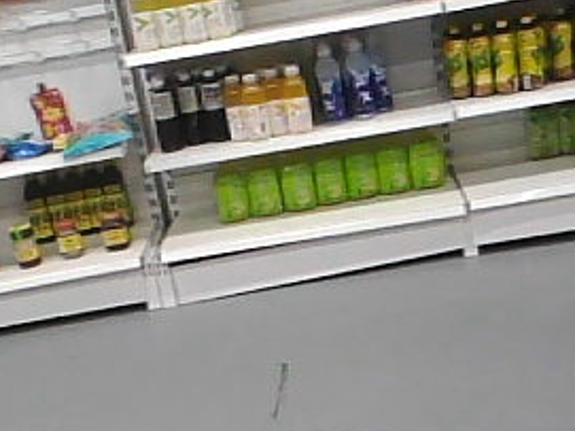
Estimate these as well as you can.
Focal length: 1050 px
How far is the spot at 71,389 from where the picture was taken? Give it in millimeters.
Somewhere near 2611 mm.
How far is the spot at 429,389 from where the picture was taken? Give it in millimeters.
Somewhere near 2253 mm.
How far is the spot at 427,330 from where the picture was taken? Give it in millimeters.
Somewhere near 2565 mm.
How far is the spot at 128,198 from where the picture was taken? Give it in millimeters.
Somewhere near 3306 mm.
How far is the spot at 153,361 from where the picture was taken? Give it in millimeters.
Somewhere near 2694 mm.
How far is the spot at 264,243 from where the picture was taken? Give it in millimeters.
Somewhere near 3021 mm.
